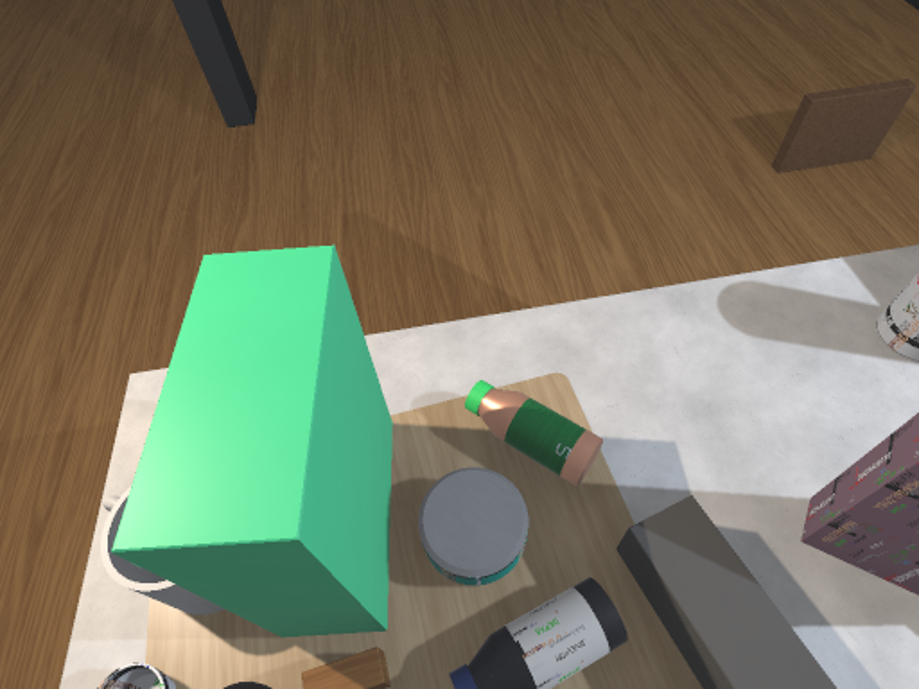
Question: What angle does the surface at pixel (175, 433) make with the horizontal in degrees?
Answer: 0

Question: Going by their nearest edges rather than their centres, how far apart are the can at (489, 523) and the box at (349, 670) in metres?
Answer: 0.067

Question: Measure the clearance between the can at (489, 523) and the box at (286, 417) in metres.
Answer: 0.027

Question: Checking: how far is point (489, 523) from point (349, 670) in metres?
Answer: 0.137

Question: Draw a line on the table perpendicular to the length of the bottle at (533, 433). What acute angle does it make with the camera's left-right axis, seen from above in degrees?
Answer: 50

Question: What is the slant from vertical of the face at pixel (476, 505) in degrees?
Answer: 90

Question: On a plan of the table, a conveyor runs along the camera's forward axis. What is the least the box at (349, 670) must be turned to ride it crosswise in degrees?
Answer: 17

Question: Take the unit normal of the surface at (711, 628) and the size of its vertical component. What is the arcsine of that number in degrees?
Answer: 90

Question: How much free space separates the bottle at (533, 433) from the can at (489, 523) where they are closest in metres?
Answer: 0.031

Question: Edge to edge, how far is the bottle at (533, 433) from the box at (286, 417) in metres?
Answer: 0.068

